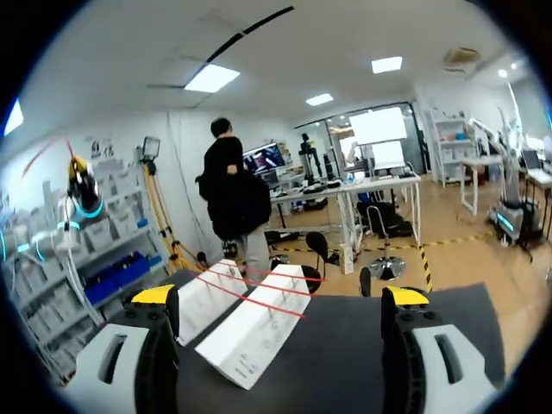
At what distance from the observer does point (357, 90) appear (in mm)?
3475

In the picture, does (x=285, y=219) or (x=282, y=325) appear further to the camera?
(x=285, y=219)

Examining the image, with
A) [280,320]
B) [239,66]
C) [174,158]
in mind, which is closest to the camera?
[280,320]

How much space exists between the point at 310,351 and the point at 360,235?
212.8cm

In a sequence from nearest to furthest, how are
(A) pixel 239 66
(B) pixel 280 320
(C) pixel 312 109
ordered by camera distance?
(B) pixel 280 320
(A) pixel 239 66
(C) pixel 312 109

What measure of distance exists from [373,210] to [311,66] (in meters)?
2.619

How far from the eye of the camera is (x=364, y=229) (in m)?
2.293

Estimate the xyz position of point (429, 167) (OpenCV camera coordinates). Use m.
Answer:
(4.546, -1.326, 4.065)

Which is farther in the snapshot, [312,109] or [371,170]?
[312,109]

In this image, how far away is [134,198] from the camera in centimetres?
133.7

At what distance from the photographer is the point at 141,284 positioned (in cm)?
164.2

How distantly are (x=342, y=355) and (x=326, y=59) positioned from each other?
3254 mm

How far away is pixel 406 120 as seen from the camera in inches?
158.95

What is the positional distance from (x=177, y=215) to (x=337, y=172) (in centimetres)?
508.1

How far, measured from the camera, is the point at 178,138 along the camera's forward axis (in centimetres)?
242.6

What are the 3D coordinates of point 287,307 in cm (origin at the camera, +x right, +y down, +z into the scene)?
(1.4, 19.5, 33.1)

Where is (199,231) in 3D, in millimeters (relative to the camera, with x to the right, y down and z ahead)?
(-1272, 322, 2654)

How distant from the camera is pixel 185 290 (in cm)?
39.5

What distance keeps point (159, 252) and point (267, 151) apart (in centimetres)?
198.1

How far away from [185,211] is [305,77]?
10.221 feet

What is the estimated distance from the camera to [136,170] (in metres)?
1.448

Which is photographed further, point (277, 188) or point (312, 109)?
point (312, 109)

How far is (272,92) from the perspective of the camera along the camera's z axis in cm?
312.6
